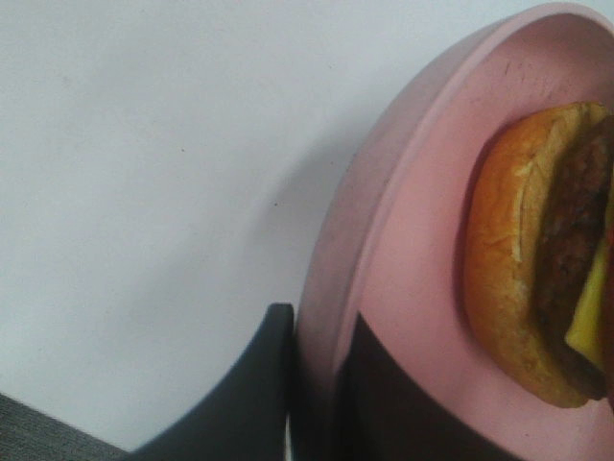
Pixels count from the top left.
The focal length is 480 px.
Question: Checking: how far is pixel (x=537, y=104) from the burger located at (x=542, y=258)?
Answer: roughly 0.057 m

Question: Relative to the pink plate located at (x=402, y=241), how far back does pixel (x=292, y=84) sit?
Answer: roughly 0.128 m

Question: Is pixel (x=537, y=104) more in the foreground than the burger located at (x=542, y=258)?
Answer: no

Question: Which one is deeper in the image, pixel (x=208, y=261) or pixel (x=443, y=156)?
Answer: pixel (x=208, y=261)

